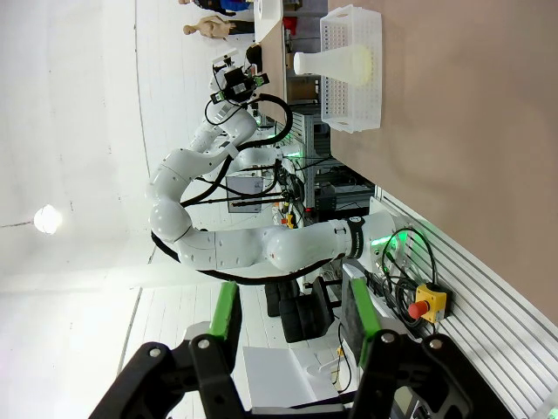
In this image, the depth of the spot at (196, 102) is roughly 12.8 feet.
In this image, the depth of the spot at (259, 49) is roughly 7.2 feet.
In this image, the depth of the spot at (118, 109) is roughly 11.9 feet.
In this image, the depth of the spot at (292, 146) is roughly 6.8 feet.
In this image, the depth of the spot at (545, 112) is roughly 0.9 feet.
In this image, the depth of the spot at (186, 278) is roughly 12.1 feet.
The estimated distance from the spot at (545, 112) to the spot at (118, 109) is 14.3 feet.
